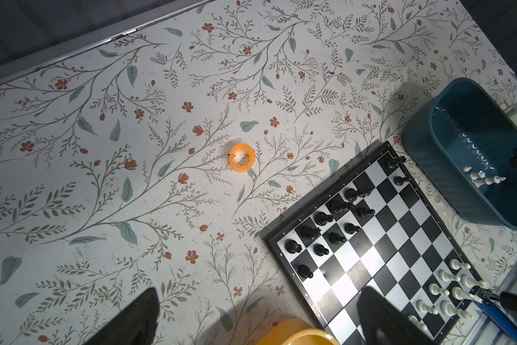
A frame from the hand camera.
so is the black-and-silver checked chessboard near x=392, y=258 within 17 centimetres of the fingertips in a straight line or what? Return JSON.
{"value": false}
Please indicate whether the white pawn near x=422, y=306 is to the left or right of the robot's gripper in the image. Return JSON.
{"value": "right"}
